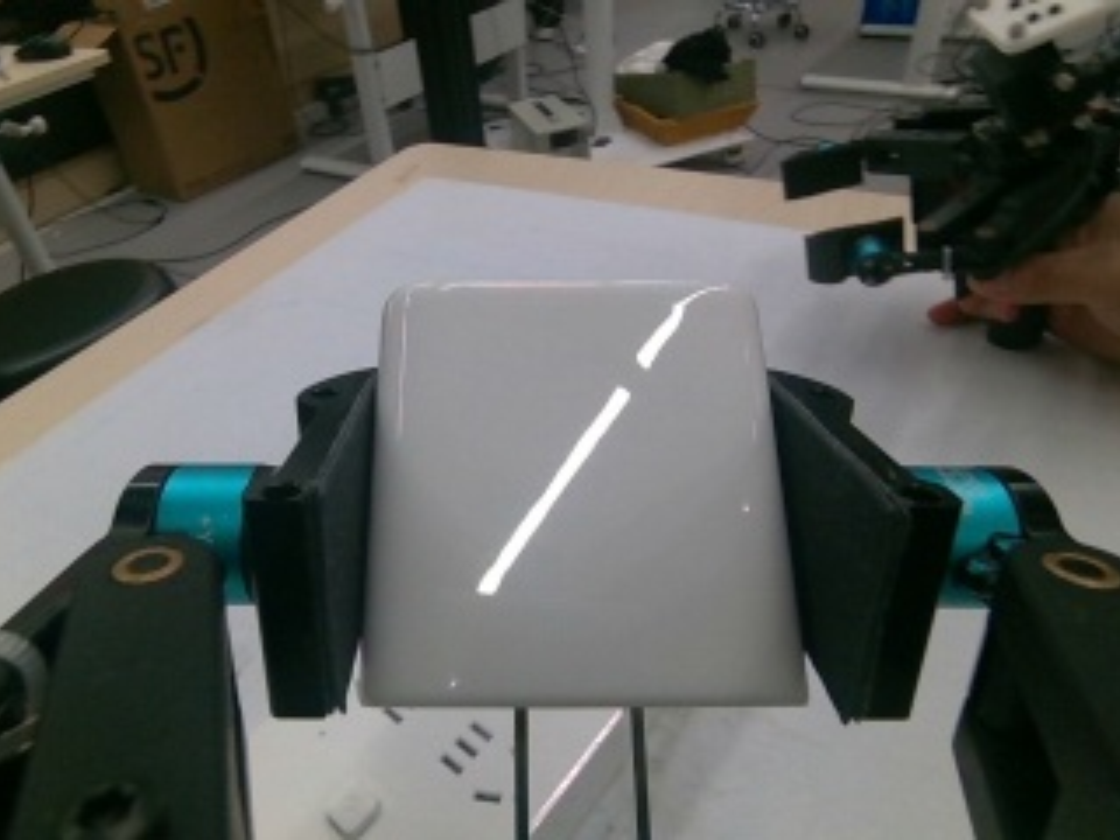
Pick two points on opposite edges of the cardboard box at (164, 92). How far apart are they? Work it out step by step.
True size: about 58.2 cm
Endpoints: (105, 114), (273, 53)
Size in the image = sqrt((273 - 105)^2 + (114 - 53)^2) = 179 px
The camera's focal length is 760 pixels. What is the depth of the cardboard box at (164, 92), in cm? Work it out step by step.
Distance from the camera = focal length * true size / size in the image = 760 * 58.2 / 179 = 247.1 cm
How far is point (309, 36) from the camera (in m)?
2.722
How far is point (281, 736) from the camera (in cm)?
23.0
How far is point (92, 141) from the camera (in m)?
2.408
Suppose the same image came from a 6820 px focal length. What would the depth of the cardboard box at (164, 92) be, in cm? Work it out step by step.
Distance from the camera = focal length * true size / size in the image = 6820 * 58.2 / 179 = 2217.5 cm
